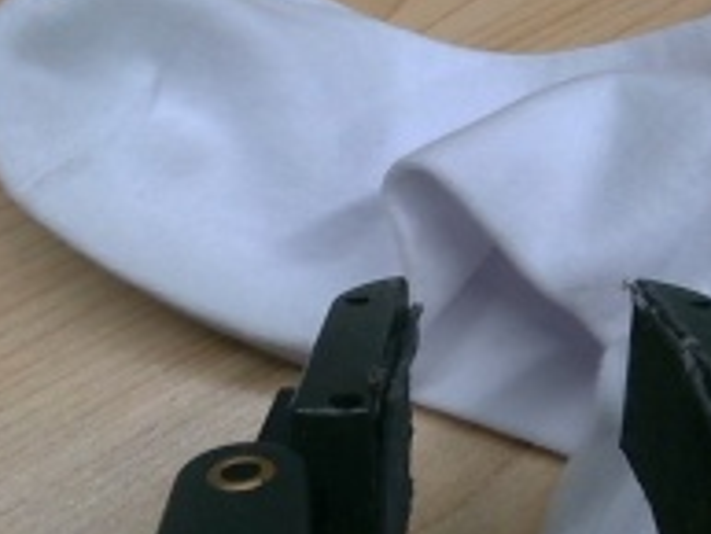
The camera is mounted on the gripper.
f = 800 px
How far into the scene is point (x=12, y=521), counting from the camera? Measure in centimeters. about 12 centimeters
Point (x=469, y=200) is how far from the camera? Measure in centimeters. about 11 centimeters
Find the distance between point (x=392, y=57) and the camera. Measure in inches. about 7 inches
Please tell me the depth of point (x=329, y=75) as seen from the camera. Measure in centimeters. about 15 centimeters
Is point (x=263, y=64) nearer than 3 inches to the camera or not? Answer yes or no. no
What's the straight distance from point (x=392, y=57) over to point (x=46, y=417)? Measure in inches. about 4 inches
